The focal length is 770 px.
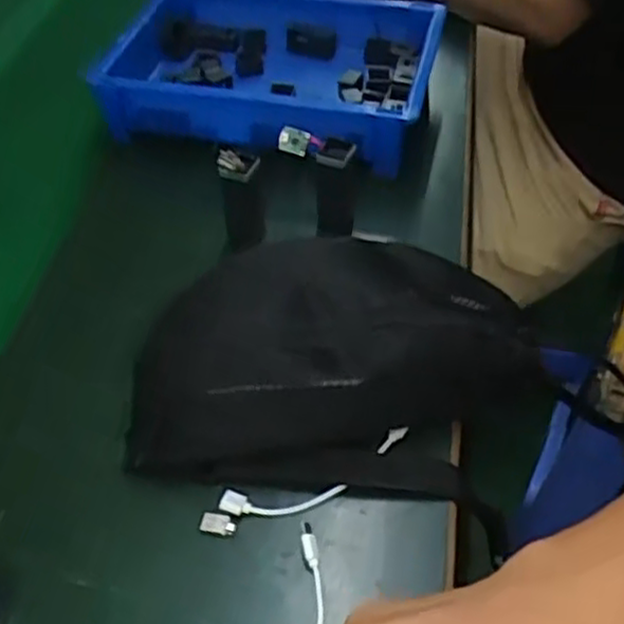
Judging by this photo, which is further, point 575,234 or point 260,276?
point 575,234

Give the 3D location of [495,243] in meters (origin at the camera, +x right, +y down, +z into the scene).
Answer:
(0.243, -0.090, 1.014)

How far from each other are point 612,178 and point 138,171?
82.0 cm

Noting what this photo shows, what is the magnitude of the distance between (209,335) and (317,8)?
44.0 cm

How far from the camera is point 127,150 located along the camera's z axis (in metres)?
0.734

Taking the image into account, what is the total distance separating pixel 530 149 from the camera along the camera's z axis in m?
1.009

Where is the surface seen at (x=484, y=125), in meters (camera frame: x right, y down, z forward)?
(0.237, -0.255, 1.051)

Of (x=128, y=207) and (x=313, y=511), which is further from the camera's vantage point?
(x=128, y=207)

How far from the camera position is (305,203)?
677 millimetres

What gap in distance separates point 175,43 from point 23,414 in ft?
1.686

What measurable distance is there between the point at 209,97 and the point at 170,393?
315 millimetres

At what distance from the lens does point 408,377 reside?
49.3cm

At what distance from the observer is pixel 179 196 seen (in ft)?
2.379

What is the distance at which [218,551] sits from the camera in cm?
46.1

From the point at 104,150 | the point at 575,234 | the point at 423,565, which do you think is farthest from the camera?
the point at 575,234

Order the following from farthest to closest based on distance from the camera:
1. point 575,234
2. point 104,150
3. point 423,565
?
point 575,234
point 104,150
point 423,565

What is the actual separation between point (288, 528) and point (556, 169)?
693 mm

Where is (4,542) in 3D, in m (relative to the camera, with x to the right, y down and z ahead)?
(-0.188, 0.141, 0.468)

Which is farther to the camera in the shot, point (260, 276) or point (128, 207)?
point (128, 207)

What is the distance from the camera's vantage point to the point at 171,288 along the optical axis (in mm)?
613

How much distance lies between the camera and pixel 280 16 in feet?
2.555

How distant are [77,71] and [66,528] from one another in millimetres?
852

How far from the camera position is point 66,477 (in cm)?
49.5
